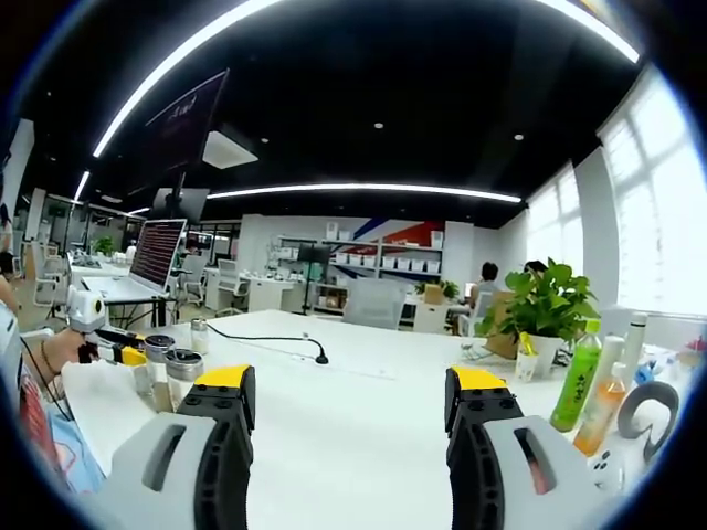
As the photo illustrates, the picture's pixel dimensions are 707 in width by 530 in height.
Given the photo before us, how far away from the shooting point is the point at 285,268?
213.06 inches

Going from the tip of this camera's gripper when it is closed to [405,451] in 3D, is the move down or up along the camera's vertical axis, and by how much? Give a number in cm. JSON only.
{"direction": "down", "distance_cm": 21.7}

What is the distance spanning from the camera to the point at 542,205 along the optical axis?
2674mm

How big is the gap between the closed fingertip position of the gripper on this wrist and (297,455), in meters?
0.237

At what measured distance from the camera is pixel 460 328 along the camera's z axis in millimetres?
2472

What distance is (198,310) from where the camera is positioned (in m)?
3.281

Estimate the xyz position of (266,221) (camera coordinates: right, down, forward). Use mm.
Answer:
(-2100, -1067, 5478)

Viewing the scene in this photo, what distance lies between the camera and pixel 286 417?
31.5cm

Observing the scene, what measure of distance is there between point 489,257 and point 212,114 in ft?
17.909

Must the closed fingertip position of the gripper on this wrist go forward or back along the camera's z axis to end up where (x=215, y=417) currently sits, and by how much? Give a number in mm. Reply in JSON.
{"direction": "back", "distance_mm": 65}

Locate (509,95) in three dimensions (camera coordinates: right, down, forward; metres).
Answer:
(1.478, -1.575, 1.352)

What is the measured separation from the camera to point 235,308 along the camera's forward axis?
3656 millimetres

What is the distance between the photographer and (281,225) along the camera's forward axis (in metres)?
5.495

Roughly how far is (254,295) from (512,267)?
4682mm

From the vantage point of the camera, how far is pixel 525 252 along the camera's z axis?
129.55 inches

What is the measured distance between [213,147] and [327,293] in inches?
158.63

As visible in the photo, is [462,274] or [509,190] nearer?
[509,190]

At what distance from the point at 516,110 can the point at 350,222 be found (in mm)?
4310

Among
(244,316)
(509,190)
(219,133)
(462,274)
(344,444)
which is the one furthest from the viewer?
(462,274)

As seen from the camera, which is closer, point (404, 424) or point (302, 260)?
point (404, 424)

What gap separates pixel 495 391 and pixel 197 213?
2.093m

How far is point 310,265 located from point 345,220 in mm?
1898

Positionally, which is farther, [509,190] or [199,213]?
[509,190]

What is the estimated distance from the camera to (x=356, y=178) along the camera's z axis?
3838mm

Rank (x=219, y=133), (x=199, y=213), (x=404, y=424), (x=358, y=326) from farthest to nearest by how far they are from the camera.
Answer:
(x=219, y=133) > (x=199, y=213) > (x=358, y=326) > (x=404, y=424)

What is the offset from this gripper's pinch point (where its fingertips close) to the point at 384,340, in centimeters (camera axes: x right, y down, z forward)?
(12.7, 26.0, 79.1)

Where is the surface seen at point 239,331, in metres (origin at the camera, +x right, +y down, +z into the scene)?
(-0.405, 0.244, 0.750)
